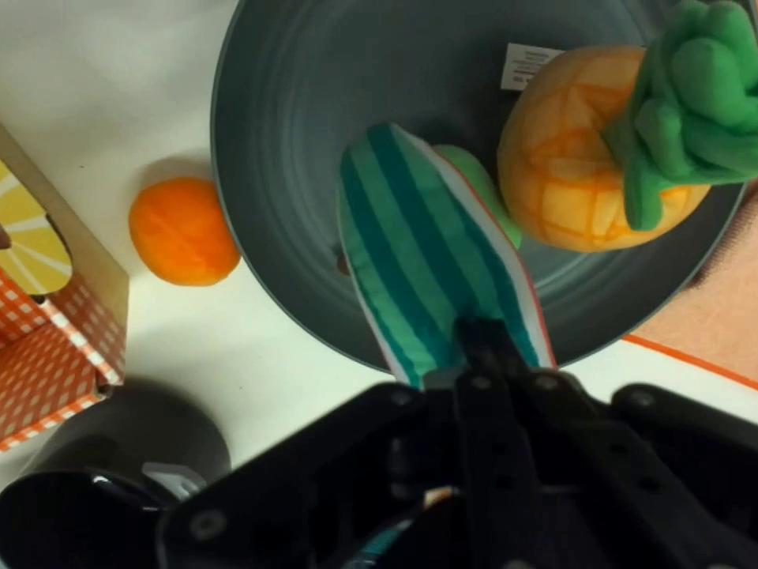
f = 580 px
Q1. Can the hand, opened 0.87 in, get around the orange fruit toy?
A1. no

